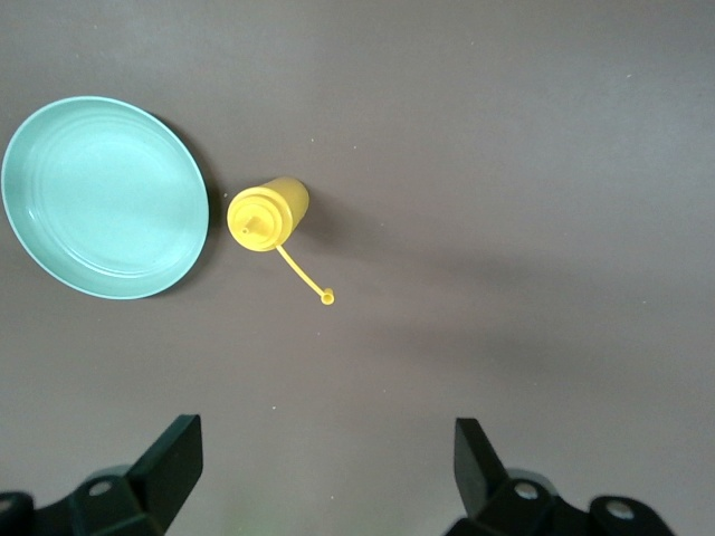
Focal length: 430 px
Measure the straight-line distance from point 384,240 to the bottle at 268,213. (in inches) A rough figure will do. Somewhere around 7 in.
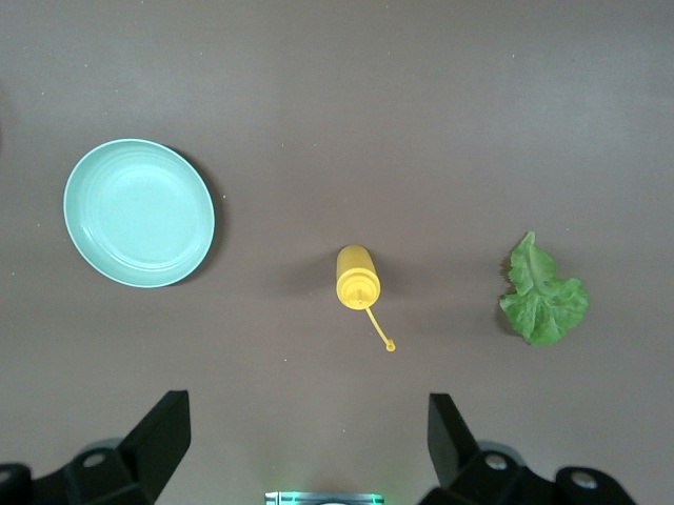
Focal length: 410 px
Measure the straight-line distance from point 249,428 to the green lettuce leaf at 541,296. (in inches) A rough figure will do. Somewhere around 19 in.
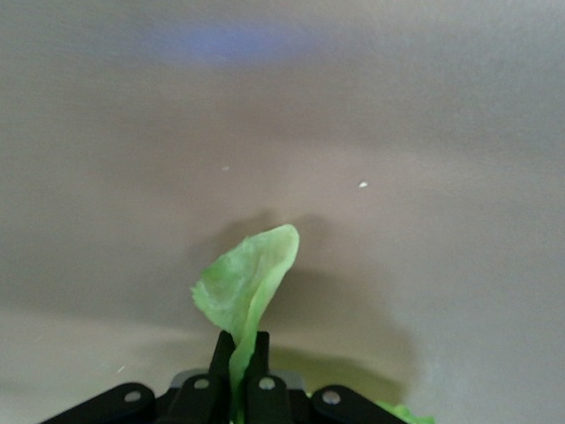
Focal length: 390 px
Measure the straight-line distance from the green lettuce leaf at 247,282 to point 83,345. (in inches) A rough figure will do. Somewhere around 4 in.
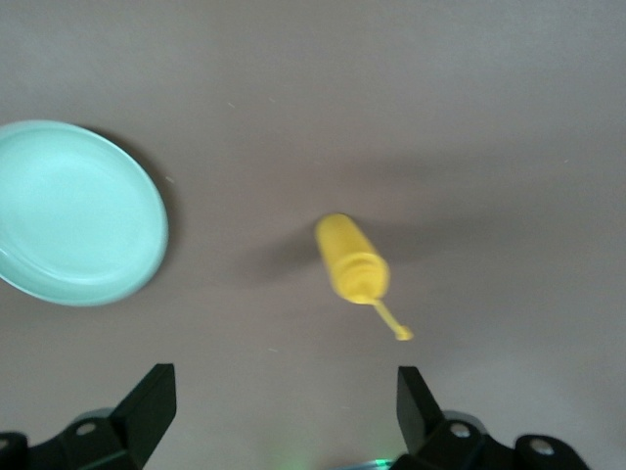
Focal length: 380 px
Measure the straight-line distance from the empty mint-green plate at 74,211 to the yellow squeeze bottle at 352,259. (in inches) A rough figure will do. Somewhere around 12 in.
